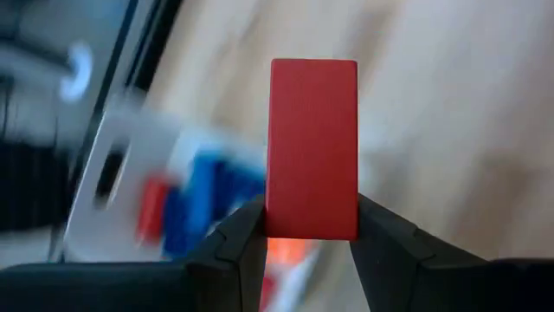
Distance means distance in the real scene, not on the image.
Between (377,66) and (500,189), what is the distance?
12.5cm

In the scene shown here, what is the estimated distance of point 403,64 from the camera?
219 mm

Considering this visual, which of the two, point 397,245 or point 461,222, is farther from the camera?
point 461,222

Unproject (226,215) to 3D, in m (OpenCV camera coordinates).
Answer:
(-0.044, 0.047, 0.230)

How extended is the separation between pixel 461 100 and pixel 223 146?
20.3 centimetres

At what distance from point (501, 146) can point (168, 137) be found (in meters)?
0.281

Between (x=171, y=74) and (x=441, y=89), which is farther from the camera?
(x=171, y=74)

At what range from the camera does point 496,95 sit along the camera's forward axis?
19.5cm

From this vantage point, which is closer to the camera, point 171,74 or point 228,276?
point 228,276

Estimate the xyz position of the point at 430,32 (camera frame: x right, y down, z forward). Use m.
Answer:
(0.116, -0.097, 0.214)

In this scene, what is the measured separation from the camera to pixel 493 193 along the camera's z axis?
191 mm

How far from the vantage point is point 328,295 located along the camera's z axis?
22.9cm

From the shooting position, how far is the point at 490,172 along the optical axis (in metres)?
0.193

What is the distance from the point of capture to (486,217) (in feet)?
0.630

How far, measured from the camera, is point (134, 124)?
0.781 feet

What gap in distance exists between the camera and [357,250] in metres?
0.091

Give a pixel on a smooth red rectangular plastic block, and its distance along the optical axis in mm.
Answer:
[312,148], 87 mm

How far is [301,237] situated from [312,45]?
0.682 ft
